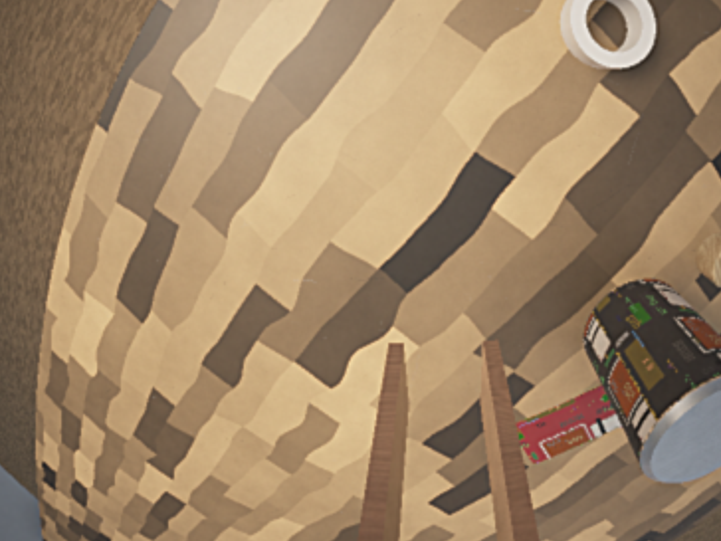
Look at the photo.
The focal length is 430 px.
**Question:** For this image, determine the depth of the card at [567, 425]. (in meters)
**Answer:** 0.281 meters

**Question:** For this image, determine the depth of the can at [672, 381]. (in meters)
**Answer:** 0.149 meters

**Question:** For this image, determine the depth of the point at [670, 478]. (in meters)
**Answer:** 0.155 meters

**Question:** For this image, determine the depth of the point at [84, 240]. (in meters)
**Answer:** 0.287 meters

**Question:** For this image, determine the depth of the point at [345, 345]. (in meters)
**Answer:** 0.279 meters

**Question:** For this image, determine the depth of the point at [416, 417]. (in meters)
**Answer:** 0.297 meters

